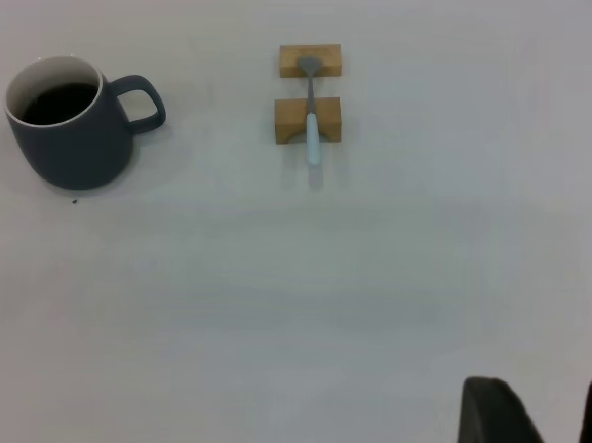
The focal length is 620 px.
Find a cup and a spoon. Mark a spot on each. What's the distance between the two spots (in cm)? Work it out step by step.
Cup: at (71, 126), depth ~ 49.8 cm
Spoon: at (312, 132), depth ~ 55.1 cm
Gap in the image plane ~ 19.2 cm
Depth gap = 55.1 - 49.8 = 5.3 cm
Distance = sqrt(gap in the image plane**2 + depth gap**2) = sqrt(19.2**2 + 5.3**2) = 19.9 cm
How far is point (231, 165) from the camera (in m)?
0.578
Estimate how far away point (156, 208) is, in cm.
55.5
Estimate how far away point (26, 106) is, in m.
0.538
